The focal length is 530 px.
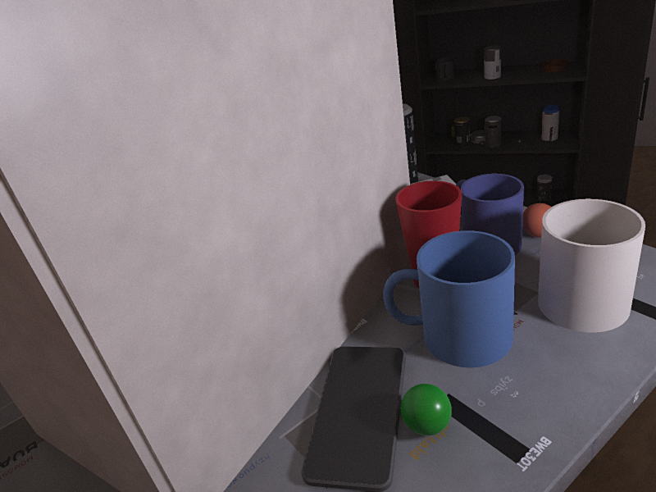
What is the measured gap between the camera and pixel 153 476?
38.2 centimetres

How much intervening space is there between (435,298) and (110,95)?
32.0 centimetres

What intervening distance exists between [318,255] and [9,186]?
0.935 ft

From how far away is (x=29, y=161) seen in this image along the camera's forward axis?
0.880 feet

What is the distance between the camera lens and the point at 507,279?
18.58 inches

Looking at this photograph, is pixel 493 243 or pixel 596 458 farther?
pixel 596 458

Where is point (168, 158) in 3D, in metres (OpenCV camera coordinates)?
(-0.102, -0.056, 0.339)

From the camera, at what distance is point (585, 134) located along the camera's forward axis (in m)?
2.107

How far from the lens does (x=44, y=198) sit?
0.278 metres

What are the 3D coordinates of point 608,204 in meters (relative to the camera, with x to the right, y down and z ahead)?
(0.280, -0.041, 0.533)

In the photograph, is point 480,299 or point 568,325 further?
point 568,325

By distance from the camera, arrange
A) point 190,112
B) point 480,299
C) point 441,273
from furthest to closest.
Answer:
point 441,273
point 480,299
point 190,112

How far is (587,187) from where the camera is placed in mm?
2173

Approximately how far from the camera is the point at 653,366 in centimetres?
48.0

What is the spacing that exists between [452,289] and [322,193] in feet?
0.478

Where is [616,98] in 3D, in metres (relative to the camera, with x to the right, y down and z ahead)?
(1.001, -0.511, 1.850)

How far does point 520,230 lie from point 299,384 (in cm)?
32.6

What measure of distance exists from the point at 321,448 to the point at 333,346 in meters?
0.123

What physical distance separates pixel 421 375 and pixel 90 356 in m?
0.310

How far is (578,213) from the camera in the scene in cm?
55.1

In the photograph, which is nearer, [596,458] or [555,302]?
[555,302]

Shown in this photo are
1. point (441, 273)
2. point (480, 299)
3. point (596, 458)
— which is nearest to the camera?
point (480, 299)

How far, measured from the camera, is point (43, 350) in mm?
357
